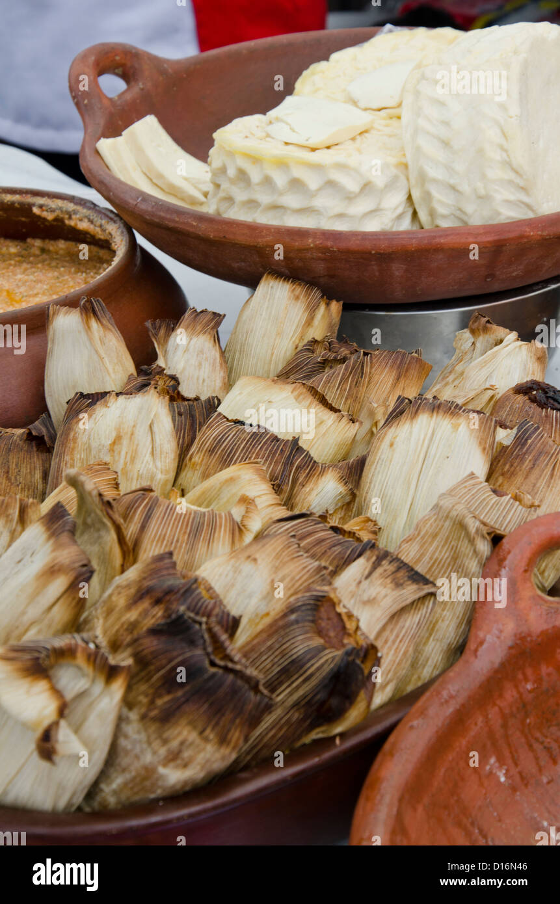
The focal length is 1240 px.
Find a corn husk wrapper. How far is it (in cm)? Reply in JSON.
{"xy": [178, 713], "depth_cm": 61.0}
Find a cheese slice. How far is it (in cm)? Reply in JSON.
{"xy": [315, 122], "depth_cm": 94.3}
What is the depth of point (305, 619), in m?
0.63
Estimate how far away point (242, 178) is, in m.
0.93
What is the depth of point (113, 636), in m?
0.63
